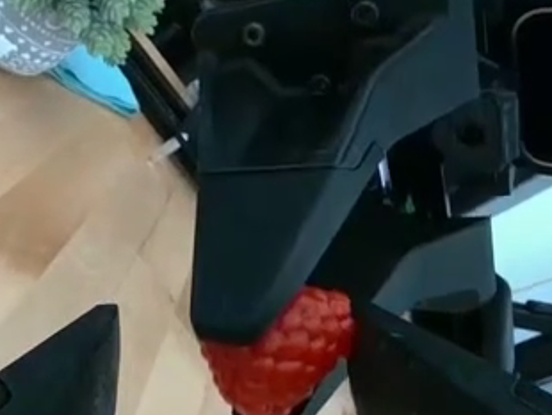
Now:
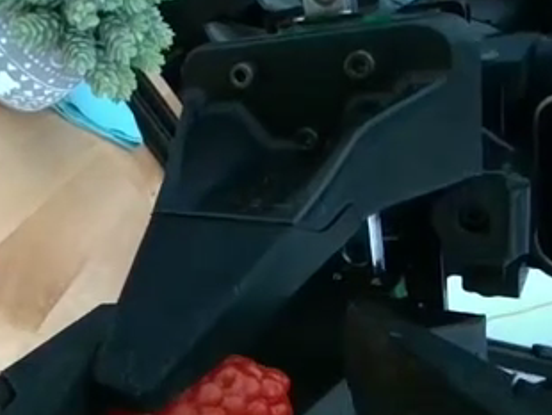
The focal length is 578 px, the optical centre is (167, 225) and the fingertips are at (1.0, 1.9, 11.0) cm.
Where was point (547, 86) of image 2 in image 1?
[522, 5]
